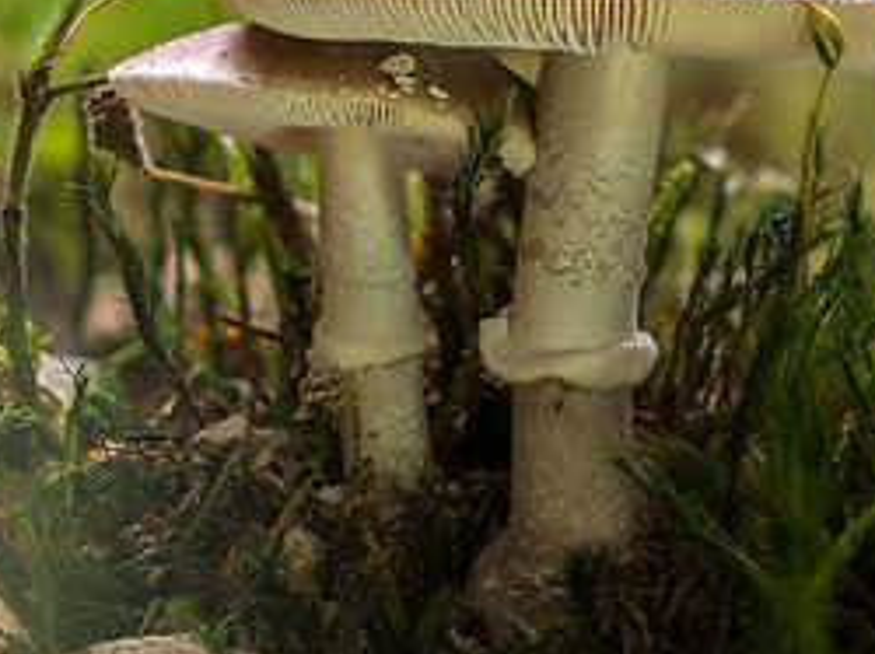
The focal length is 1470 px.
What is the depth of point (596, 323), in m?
0.192
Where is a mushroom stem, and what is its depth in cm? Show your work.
Location: (579, 302)
Edge pixels: (544, 564), (607, 54)
Apparent span = sqrt((607 - 544)**2 + (564 - 54)**2) = 514 px
Physical span ~ 6.8 cm
Depth = focal length * physical span / apparent span = 1470 * 6.8 / 514 = 19.4 cm
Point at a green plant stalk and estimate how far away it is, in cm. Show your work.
Location: (810, 169)
Edge pixels: (799, 278), (827, 64)
Apparent span = sqrt((827 - 799)**2 + (278 - 64)**2) = 216 px
Physical span ~ 2.7 cm
Depth = focal length * physical span / apparent span = 1470 * 2.7 / 216 = 18.4 cm
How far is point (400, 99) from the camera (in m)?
0.186
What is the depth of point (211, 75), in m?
0.182
